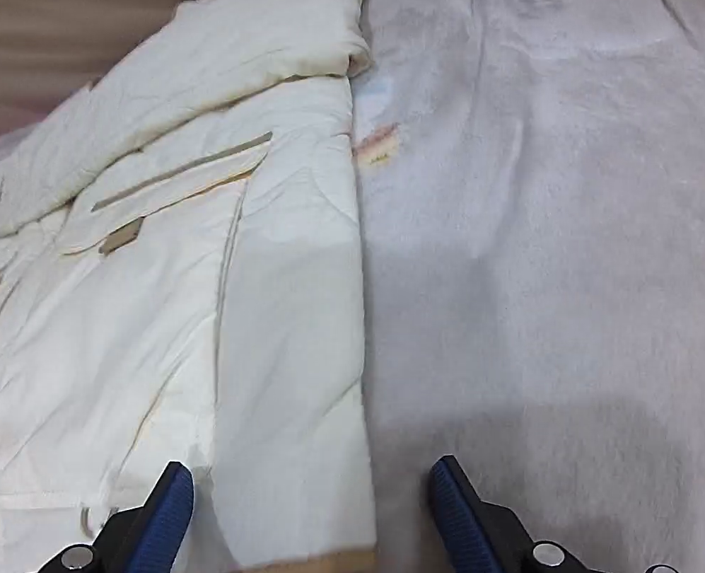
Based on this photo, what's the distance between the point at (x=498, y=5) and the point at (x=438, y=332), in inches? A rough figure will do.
About 11 in.
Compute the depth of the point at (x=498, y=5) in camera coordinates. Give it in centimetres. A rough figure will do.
About 28 cm.
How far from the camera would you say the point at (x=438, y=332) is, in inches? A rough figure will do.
About 5 in.
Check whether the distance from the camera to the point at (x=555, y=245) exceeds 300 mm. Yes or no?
No.
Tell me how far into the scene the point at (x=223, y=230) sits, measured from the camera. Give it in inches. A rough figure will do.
About 7 in.
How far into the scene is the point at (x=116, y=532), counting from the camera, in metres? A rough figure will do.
About 0.07 m.
